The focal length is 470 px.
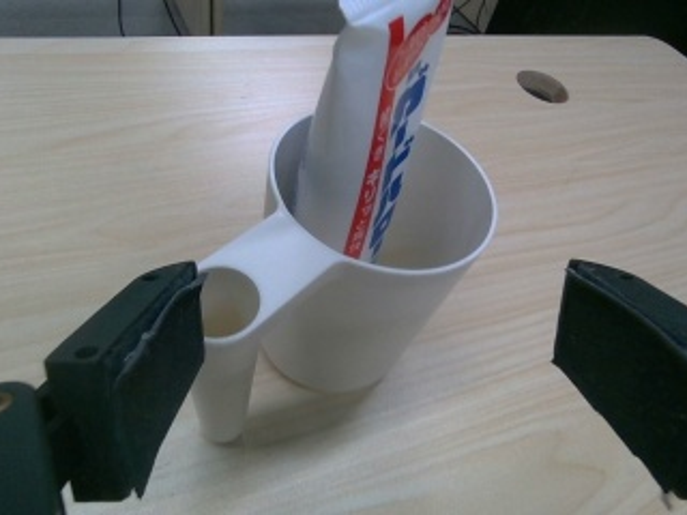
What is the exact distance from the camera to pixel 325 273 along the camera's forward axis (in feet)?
0.402

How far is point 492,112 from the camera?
370 millimetres

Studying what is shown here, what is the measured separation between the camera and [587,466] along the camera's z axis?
0.687 feet

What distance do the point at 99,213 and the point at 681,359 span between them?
0.244 meters

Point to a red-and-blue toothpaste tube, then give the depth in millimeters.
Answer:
(374, 119), 121 millimeters

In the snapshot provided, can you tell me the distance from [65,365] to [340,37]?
0.086 m

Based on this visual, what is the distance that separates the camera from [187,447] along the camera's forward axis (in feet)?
0.585

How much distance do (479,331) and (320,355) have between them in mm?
103

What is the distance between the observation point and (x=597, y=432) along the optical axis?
220 mm

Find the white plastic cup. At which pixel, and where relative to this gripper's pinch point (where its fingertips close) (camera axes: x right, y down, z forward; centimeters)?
(385,280), offset (0.4, -0.1, 1.6)

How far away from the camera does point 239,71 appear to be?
334 mm

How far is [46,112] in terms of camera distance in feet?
0.883

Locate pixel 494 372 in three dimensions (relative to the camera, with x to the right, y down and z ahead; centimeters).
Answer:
(7.3, 5.6, 22.7)

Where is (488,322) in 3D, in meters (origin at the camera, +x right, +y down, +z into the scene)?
(0.075, 0.034, 0.245)

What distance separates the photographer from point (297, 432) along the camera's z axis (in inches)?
7.49

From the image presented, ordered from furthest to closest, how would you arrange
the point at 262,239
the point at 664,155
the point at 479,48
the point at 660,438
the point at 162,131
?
1. the point at 479,48
2. the point at 664,155
3. the point at 162,131
4. the point at 262,239
5. the point at 660,438

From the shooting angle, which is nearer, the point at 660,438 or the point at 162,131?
the point at 660,438

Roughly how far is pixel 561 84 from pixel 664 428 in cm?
42.6

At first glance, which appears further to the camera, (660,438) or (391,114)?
(391,114)
